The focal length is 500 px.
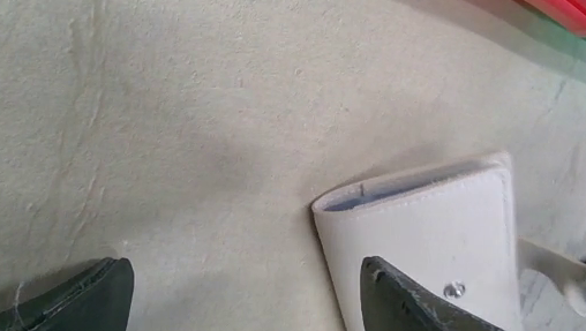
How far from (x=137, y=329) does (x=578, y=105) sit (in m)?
0.31

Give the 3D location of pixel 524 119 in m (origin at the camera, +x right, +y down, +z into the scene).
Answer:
(0.133, -0.026, 0.292)

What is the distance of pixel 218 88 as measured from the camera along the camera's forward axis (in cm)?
15.8

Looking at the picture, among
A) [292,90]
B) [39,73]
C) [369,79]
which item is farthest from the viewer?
[369,79]

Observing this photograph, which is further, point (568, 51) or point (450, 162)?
point (568, 51)

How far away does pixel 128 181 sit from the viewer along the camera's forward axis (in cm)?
14.5

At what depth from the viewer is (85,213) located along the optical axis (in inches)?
5.46

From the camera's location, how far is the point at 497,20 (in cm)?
25.2

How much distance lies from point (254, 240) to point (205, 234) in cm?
2.1

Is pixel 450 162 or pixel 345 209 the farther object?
pixel 450 162

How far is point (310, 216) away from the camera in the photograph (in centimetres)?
19.7

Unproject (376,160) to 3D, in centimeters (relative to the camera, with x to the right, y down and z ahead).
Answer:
(3.6, -0.2, 21.5)

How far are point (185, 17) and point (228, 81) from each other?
2.4 centimetres

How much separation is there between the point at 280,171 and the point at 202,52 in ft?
0.17

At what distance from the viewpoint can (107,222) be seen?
14.3 cm

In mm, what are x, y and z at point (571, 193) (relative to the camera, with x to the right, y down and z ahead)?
(198, 20, 359)

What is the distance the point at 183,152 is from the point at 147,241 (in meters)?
0.03

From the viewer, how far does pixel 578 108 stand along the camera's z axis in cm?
33.6

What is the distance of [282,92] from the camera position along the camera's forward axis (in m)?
0.17

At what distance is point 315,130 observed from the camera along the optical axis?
189 mm

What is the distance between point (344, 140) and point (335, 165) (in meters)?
0.01

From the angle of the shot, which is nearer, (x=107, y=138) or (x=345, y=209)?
(x=107, y=138)

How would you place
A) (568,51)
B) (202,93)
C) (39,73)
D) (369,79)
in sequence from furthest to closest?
(568,51) > (369,79) > (202,93) > (39,73)
